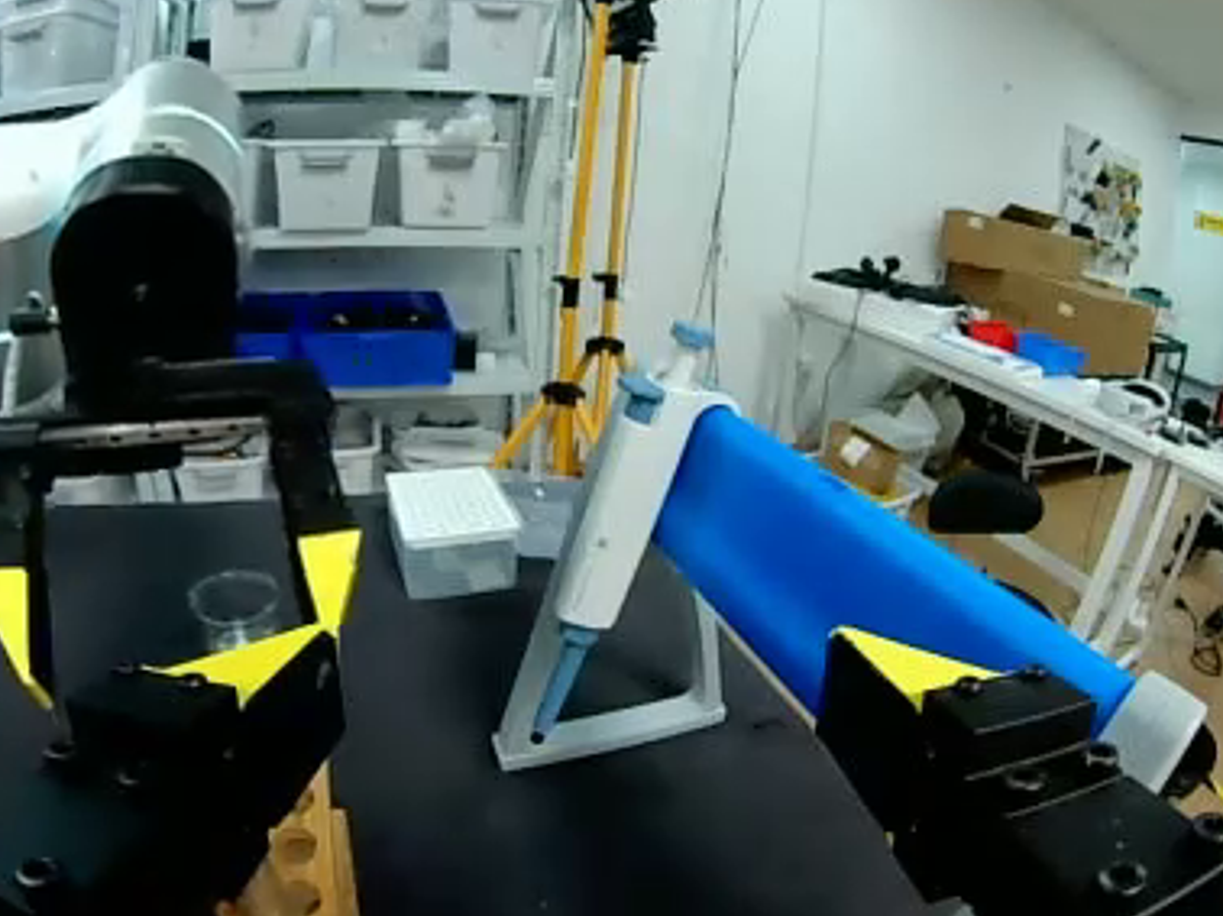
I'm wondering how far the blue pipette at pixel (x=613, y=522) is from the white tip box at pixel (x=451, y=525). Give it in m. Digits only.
0.317

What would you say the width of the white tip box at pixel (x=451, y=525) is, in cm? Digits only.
11.0

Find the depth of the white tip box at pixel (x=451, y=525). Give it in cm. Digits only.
57.5

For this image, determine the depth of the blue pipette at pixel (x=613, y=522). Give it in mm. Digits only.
290

